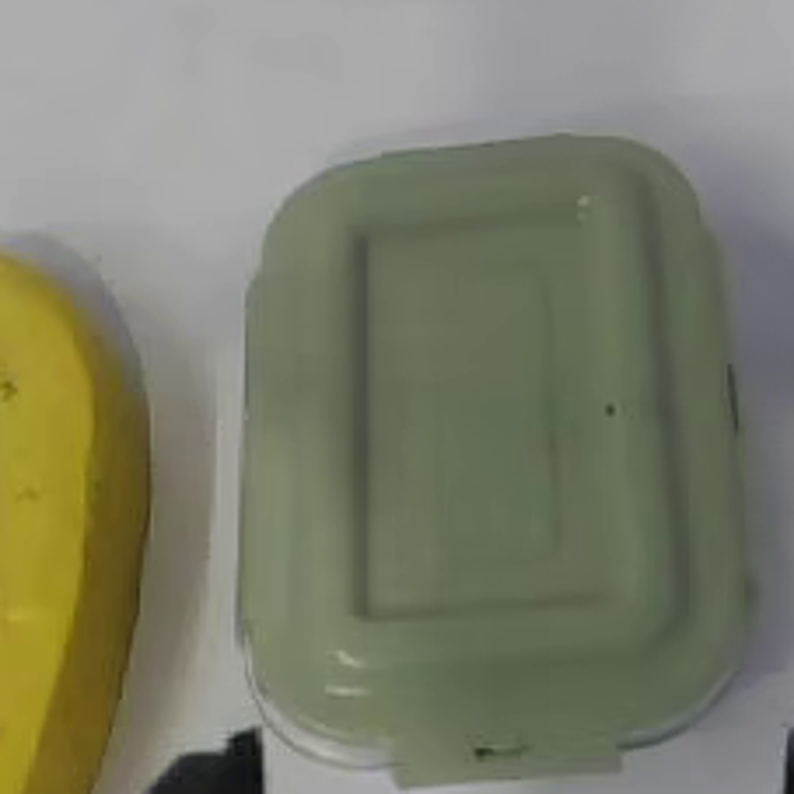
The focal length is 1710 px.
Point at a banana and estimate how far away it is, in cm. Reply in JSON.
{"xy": [26, 599], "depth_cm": 38.0}
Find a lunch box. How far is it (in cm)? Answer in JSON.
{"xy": [494, 438], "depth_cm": 35.9}
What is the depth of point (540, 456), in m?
0.36
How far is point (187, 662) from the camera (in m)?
0.41
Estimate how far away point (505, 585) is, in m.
0.34
